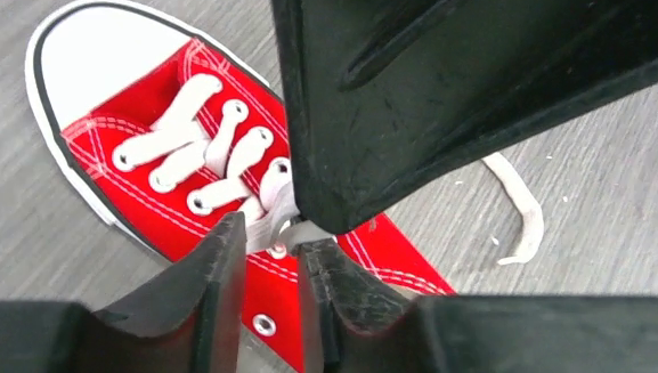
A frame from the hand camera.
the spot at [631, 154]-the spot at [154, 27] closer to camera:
spot at [154, 27]
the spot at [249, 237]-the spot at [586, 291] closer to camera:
spot at [249, 237]
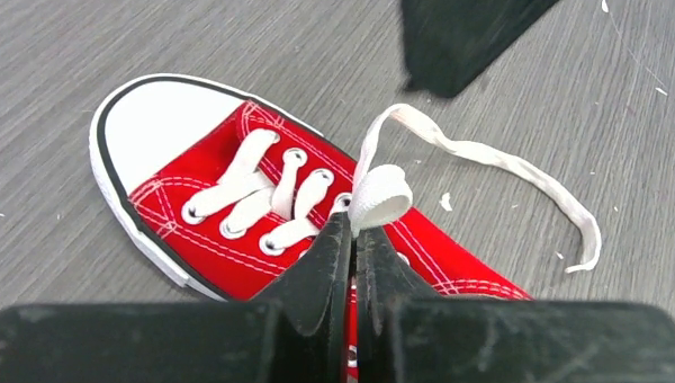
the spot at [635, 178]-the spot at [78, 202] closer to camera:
spot at [78, 202]
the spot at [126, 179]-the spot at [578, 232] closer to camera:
spot at [126, 179]
